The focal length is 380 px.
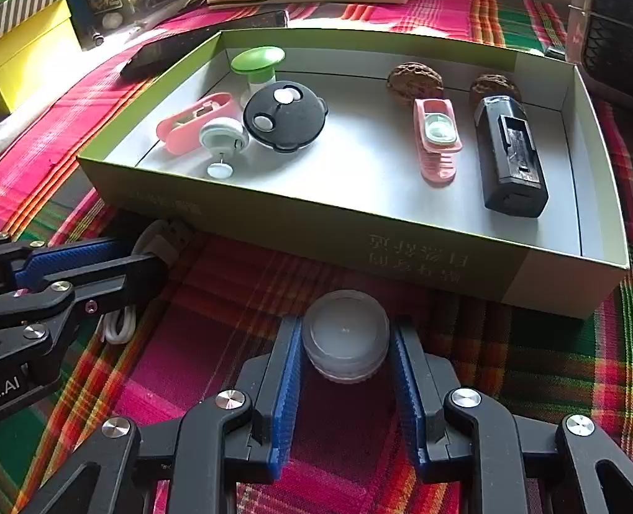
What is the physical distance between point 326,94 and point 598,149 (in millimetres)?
161

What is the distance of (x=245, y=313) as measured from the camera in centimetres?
14.4

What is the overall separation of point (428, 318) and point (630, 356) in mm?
85

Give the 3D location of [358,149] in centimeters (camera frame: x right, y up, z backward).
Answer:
(2.1, 5.4, -18.9)

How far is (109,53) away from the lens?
387mm

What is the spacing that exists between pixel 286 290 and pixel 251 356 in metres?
0.029

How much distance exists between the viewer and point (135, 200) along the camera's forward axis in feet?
0.562

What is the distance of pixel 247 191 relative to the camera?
130 mm

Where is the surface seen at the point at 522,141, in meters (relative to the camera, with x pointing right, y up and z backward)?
(0.094, 0.052, -0.150)

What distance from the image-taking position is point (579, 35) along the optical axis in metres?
0.179

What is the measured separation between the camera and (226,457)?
68 millimetres

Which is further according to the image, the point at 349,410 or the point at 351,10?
the point at 351,10

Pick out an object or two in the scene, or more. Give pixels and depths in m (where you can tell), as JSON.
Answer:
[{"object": "white round lidded pot", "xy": [346, 339], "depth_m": 0.113}, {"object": "cable", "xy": [119, 324]}]

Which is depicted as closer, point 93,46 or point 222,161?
point 222,161

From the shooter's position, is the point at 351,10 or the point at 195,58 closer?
the point at 195,58

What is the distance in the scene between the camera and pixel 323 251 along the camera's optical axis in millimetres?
144

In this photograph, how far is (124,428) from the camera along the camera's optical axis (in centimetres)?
6.8

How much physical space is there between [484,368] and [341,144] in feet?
0.427
